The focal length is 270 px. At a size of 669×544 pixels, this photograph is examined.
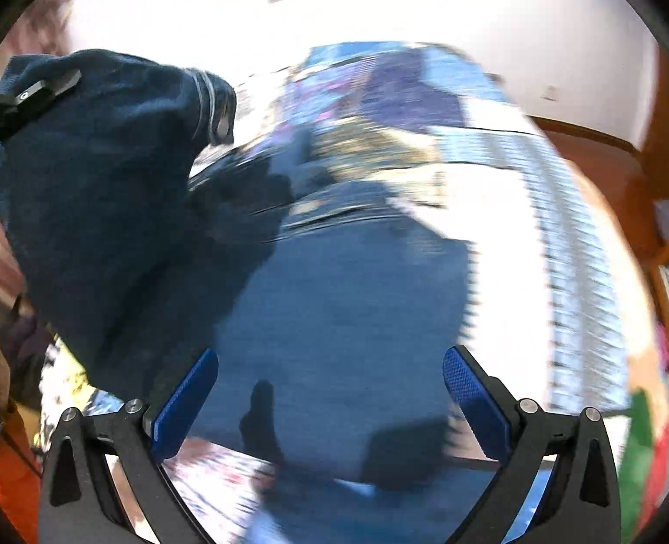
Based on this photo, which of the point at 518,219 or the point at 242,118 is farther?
the point at 242,118

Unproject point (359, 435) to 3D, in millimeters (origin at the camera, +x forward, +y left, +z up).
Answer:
(135, -15, -95)

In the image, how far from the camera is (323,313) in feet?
0.636

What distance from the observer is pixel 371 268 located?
0.689 ft

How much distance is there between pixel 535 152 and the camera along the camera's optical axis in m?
0.257

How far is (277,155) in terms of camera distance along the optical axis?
0.286 m

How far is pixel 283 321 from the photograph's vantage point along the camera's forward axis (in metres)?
0.195

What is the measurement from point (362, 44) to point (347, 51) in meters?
0.070

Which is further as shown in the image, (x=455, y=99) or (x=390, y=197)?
(x=455, y=99)

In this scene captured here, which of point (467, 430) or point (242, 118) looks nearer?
point (467, 430)

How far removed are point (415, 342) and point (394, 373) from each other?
0.085 ft

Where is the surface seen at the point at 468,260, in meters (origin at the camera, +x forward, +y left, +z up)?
(0.192, -0.105, 0.009)

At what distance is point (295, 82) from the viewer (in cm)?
50.6

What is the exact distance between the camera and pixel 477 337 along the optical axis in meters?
0.159

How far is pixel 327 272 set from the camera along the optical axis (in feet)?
0.704

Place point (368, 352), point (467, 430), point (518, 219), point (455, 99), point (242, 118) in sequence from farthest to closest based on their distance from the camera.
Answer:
point (242, 118) → point (455, 99) → point (518, 219) → point (368, 352) → point (467, 430)

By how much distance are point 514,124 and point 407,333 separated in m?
0.427

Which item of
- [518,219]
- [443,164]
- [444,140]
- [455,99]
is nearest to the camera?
[518,219]

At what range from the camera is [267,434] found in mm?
141

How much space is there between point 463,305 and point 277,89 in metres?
0.598

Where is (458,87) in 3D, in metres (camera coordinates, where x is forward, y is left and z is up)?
(0.427, -0.268, 0.392)

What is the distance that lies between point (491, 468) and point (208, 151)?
682mm

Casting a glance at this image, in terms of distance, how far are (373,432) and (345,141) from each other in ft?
1.029
